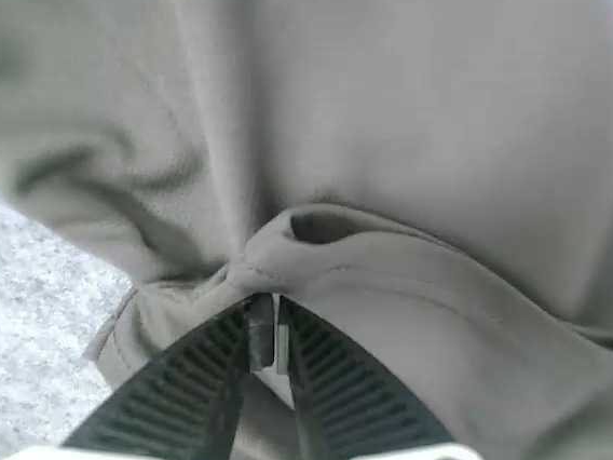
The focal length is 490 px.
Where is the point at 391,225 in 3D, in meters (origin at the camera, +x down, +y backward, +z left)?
(-0.001, -0.134, -0.023)

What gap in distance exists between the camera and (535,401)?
0.15m

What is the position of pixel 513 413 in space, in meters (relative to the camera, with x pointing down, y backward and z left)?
(0.056, -0.150, -0.063)

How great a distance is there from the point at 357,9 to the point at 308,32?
13 millimetres

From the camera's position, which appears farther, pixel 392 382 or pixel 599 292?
pixel 599 292

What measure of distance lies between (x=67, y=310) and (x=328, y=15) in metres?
0.13

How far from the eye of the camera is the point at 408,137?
0.412ft

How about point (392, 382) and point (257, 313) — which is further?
point (257, 313)

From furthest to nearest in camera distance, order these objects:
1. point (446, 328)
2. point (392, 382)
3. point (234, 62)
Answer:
point (446, 328) > point (234, 62) > point (392, 382)

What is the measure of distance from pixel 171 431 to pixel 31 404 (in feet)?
0.44

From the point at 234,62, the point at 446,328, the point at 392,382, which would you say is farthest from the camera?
the point at 446,328

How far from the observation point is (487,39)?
4.49 inches

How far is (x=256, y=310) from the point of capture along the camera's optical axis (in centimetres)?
12.5

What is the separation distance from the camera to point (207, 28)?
0.374ft

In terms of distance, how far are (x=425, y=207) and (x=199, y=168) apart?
0.205ft

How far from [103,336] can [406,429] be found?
0.392 ft

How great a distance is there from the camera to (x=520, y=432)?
15.1 cm

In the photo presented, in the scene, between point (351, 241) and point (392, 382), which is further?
point (351, 241)

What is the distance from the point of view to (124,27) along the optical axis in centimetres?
11.9

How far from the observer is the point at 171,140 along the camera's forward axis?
12.9 cm

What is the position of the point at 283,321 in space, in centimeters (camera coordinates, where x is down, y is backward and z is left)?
(2.3, -12.1, 0.6)

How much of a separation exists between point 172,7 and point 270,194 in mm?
51

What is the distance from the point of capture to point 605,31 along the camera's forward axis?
11.0 centimetres
